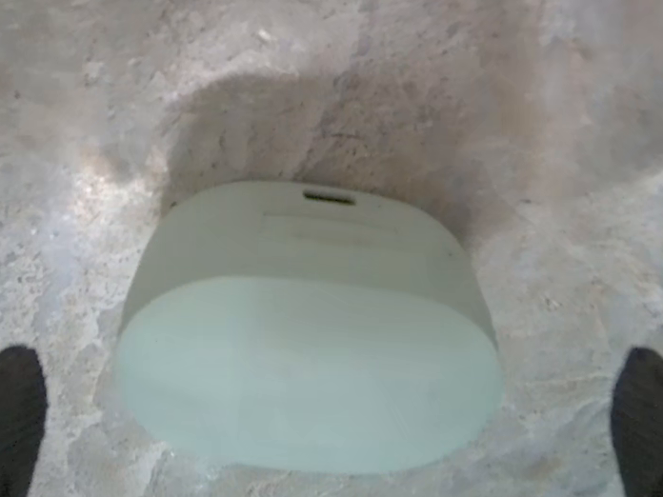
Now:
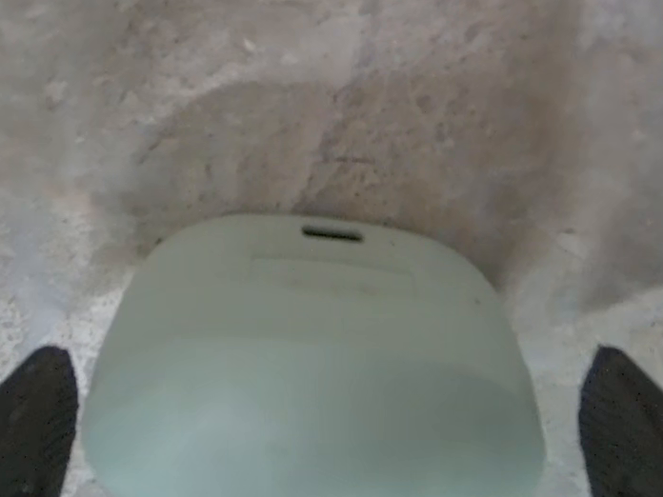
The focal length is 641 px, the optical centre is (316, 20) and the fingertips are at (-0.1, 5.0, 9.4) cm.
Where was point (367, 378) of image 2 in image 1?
[360, 314]
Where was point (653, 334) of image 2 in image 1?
[594, 292]
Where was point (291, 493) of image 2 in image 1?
[292, 419]
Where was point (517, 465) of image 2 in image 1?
[481, 396]
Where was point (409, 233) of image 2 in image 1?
[392, 200]
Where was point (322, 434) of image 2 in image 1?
[319, 369]
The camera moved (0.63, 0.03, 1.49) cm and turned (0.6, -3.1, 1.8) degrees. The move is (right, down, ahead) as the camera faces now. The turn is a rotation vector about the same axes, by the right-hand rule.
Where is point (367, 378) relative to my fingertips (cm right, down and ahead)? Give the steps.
Same point in image 1: (360, 314)
Lens distortion: small
Corrected for the turn = (360, 314) rotated by (-0.6, 3.1, -1.8) degrees = (405, 322)
Disparity in y = 322 - 378 = -56 px
Pixels from centre = 322 - 20 = 302 px
Depth = (focal length * move down - pixels from centre * move ahead) / disparity = (641 * 0.03 - 302 * 1.49) / (-56) = (19.23 - 449.98) / (-56) = -430.75 / (-56) = 7.7 cm
Right of the camera: about 0.6 cm
Down from the camera: about 4.0 cm
From the fingertips = (right, down, depth) - fingertips = (0.6, 4.0, 7.7) - (-0.1, 5.0, 9.4) = (0.7, -1.0, -1.7) cm
Is that point where the fingertips would close? maybe
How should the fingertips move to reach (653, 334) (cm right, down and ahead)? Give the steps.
Same point in image 1: (594, 292)
Lens distortion: small
Corrected for the turn = (594, 292) rotated by (-0.6, 3.1, -1.8) degrees = (646, 297)
Disparity in y = 297 - 334 = -37 px
Pixels from centre = 297 - 20 = 277 px
Depth = (focal length * move down - pixels from centre * move ahead) / disparity = (641 * 0.03 - 277 * 1.49) / (-37) = (19.23 - 412.73) / (-37) = -393.5 / (-37) = 10.6 cm
Right of the camera: about 5.6 cm
Down from the camera: about 4.9 cm
From the fingertips = (right, down, depth) - fingertips = (5.6, 4.9, 10.6) - (-0.1, 5.0, 9.4) = (5.7, -0.1, 1.2) cm
Is that point where the fingertips would close? no
